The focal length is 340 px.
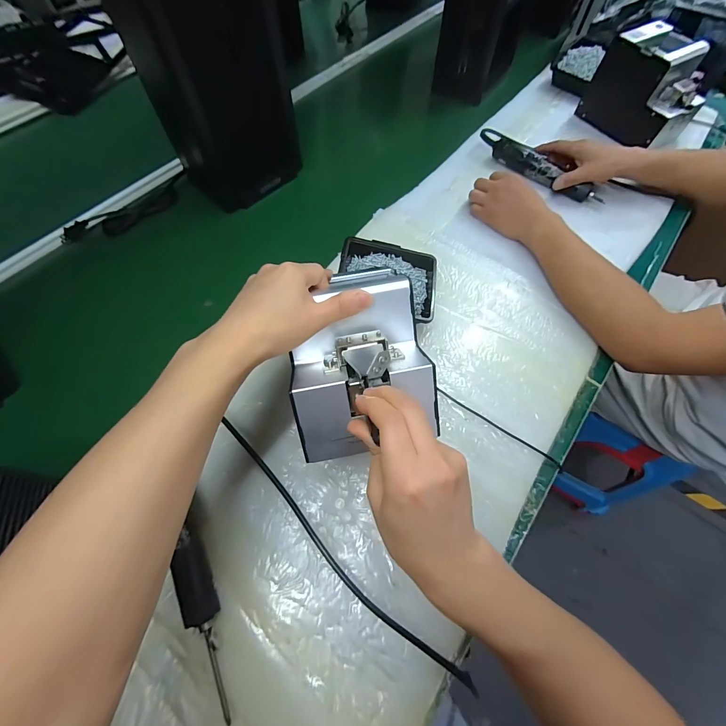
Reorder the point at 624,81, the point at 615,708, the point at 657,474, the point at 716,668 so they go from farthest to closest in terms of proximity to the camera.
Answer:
the point at 716,668, the point at 657,474, the point at 624,81, the point at 615,708

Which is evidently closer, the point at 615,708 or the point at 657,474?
the point at 615,708

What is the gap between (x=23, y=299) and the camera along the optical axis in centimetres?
56.2

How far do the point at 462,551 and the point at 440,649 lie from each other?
194 millimetres

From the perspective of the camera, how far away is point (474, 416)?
1.485 feet

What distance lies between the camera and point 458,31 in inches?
27.84

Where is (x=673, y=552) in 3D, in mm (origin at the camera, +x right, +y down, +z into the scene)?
(1012, 617, 1123)

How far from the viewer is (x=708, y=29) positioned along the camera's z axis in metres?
0.812

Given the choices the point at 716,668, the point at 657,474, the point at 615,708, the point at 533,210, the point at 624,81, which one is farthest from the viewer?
the point at 716,668

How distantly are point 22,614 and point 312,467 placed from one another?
0.281 m

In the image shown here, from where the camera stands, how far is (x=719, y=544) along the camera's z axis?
1.089 m

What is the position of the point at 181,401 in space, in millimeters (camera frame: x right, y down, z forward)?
(-120, 26, 227)

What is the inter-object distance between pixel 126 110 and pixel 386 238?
0.846 meters

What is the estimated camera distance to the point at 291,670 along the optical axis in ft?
1.096

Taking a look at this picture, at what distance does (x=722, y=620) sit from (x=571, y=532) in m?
0.527

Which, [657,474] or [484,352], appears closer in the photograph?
[484,352]

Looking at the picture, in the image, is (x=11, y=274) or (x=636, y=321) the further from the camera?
(x=11, y=274)

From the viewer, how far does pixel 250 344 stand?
26.0 centimetres

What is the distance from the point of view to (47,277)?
22.72 inches

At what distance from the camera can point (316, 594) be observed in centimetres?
36.0

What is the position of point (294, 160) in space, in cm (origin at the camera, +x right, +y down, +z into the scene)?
(-13.1, -38.7, 65.8)

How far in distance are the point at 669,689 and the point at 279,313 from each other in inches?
67.25

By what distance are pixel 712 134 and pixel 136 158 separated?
142.4cm
